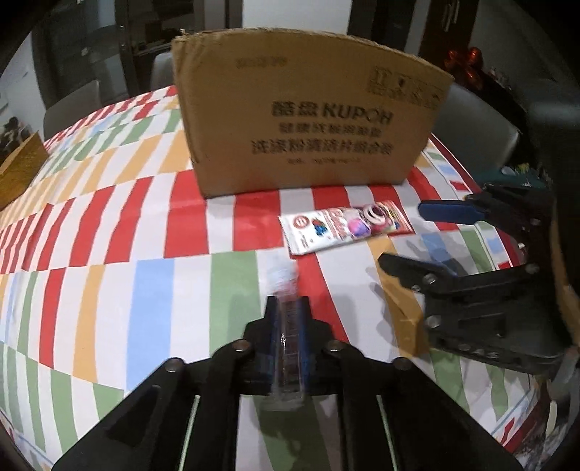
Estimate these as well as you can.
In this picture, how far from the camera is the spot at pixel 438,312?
Looks like 86 mm.
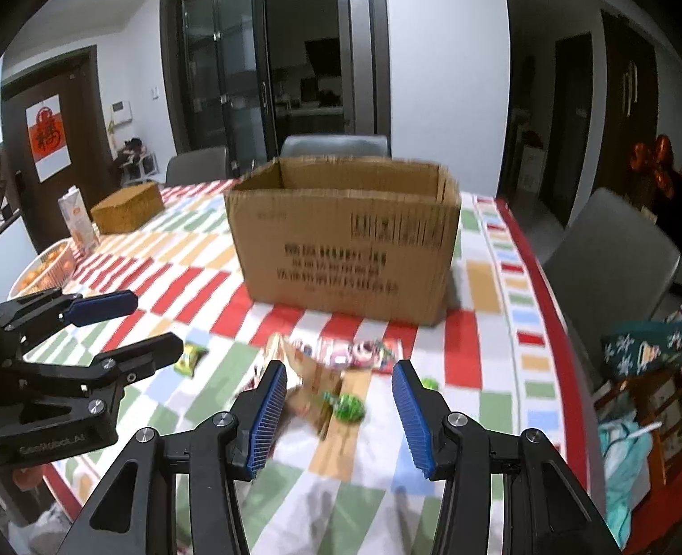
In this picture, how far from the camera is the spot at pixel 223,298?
Looks like 359 mm.
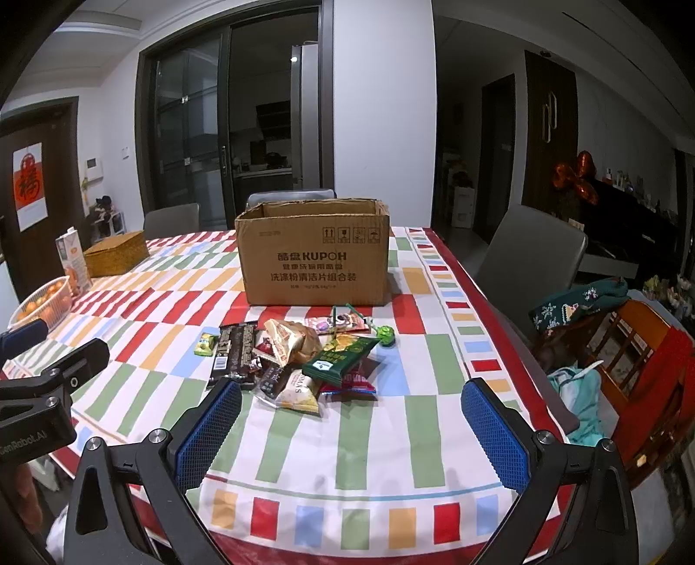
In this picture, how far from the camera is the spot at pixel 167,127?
Looks like 1345 mm.
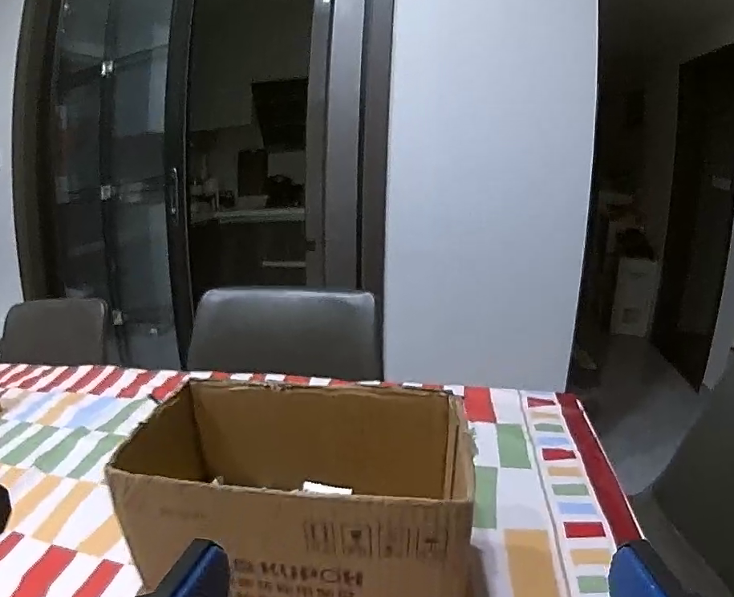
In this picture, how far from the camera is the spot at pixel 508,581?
Looks like 350 mm.
